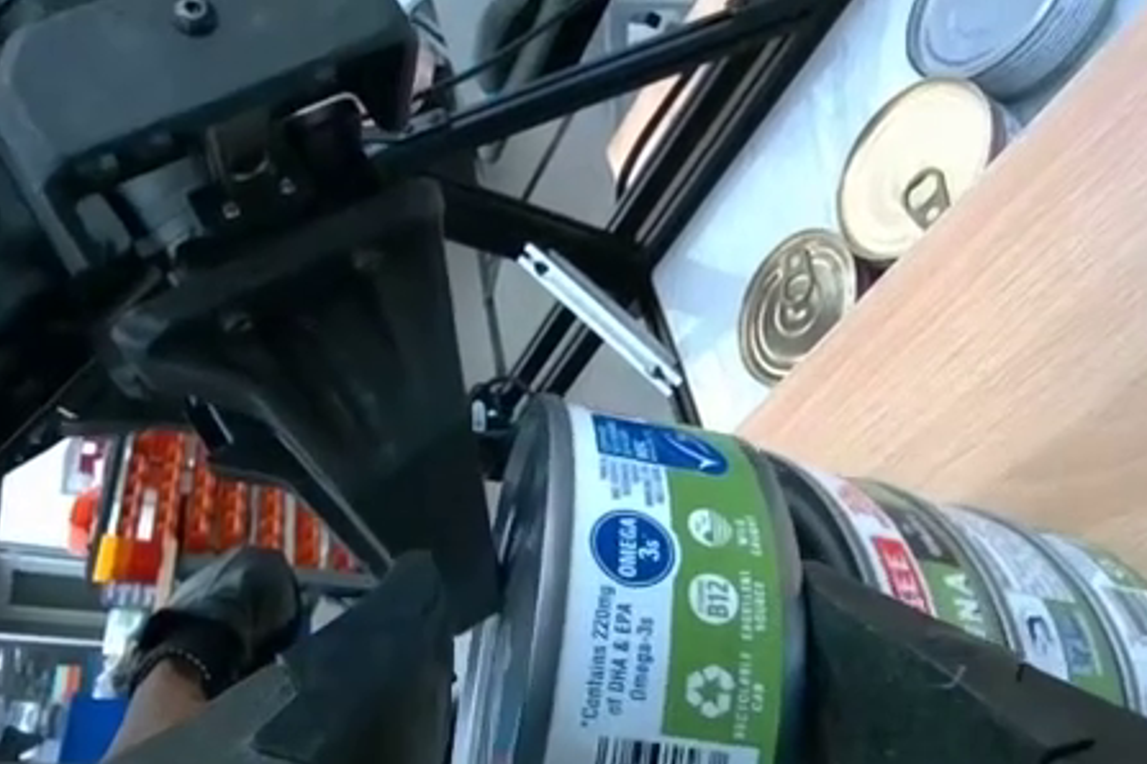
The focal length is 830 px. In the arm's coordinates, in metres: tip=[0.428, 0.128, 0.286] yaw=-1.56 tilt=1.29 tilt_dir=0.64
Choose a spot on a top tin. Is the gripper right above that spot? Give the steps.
Top tin: at (668, 637)
Going straight down, the gripper lands at: (1141, 684)
Offset right in the picture: about 0.011 m (measured parallel to the ground, though from here the point appears left of the landing spot)
Offset up in the picture: about -0.009 m (measured parallel to the ground, though from here the point appears above the landing spot)
Picture right, in the arm's axes = (cos(yaw), sin(yaw)) = (cos(-1.56), sin(-1.56)) = (0.011, -1.000)
Picture up, in the arm's axes = (-sin(yaw), cos(yaw)) = (1.000, 0.011)
Move = offset right * picture right + offset up * picture up = 0.011 * (0.011, -1.000) + (-0.009) * (1.000, 0.011) = (-0.009, -0.011) m
Goal = tip + move = (0.428, 0.128) + (-0.009, -0.011) = (0.419, 0.117) m
Distance to move = sqrt((-0.009)^2 + (-0.011)^2) = 0.014 m
Lined up (within 0.02 m)? 0.014 < 0.02, so yes
